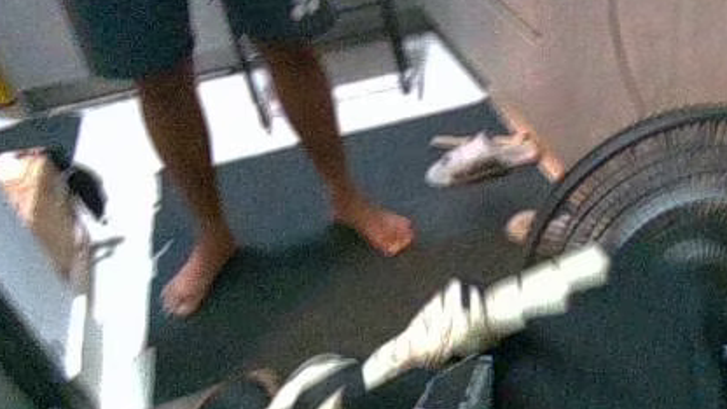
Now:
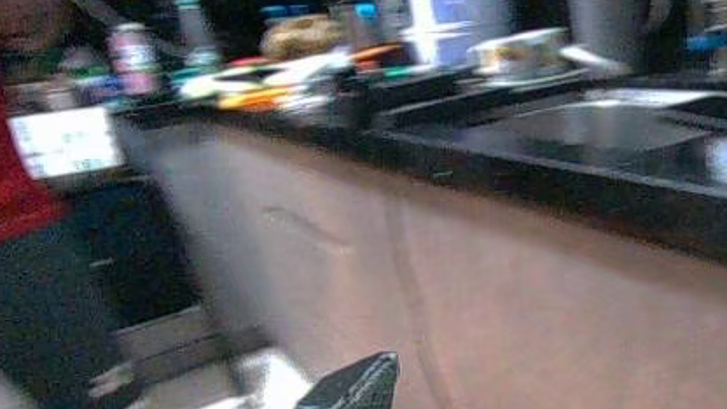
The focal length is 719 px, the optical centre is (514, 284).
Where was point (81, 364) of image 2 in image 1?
out of view
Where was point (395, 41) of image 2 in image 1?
out of view
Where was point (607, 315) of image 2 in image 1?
out of view
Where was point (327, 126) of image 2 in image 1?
out of view
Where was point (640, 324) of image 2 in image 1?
out of view
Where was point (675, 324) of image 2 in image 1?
out of view
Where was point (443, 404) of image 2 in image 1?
[621, 72]
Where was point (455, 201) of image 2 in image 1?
out of view
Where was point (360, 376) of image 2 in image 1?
on the gripper
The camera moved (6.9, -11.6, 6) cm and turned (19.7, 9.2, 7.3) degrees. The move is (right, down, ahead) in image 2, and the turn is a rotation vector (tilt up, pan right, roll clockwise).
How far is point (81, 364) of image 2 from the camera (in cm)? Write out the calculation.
In image 1: out of view, so can't triangulate
Depth ~ 94.6 cm
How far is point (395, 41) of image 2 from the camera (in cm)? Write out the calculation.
In image 1: out of view, so can't triangulate
Depth ~ 125.7 cm
